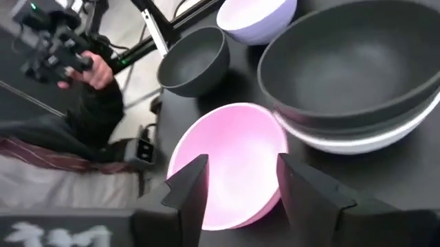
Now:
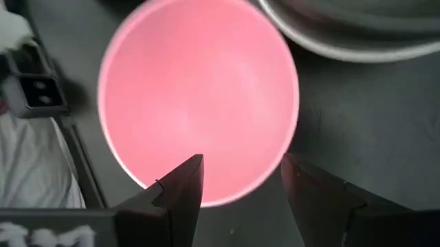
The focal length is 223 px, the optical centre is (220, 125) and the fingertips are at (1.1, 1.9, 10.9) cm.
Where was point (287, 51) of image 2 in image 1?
[283, 136]
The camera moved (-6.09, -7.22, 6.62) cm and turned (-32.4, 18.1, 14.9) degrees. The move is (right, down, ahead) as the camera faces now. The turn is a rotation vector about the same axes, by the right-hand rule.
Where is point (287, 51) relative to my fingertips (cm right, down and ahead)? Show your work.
Same point in image 1: (283, 136)
Lens distortion: small
Without the rotation = (283, 136) rotated by (32.4, -18.1, -14.9) degrees = (196, -9)
Shift in x = 196 − 287 = -91 px
Pixels from centre = 196 − 220 = -24 px
Depth = (focal length × move right − pixels from centre × move ahead) ÷ shift = (223 × (-6.09) − (-24) × 6.62) ÷ (-91) = (-1358.07 − (-158.88)) ÷ (-91) = -1199.19 ÷ (-91) = 13.2 cm
Right of the camera = (x − centre x) × depth ÷ focal length = (287 − 220) × 13.2 ÷ 223 = 4.0 cm
Down from the camera = (y − centre y) × depth ÷ focal length = (51 − 125) × 13.2 ÷ 223 = -4.4 cm
From the fingertips = (right, down, depth) − fingertips = (4.0, -4.4, 13.2) − (1.1, 1.9, 10.9) = (2.9, -6.3, 2.3) cm
Between the fingers? no
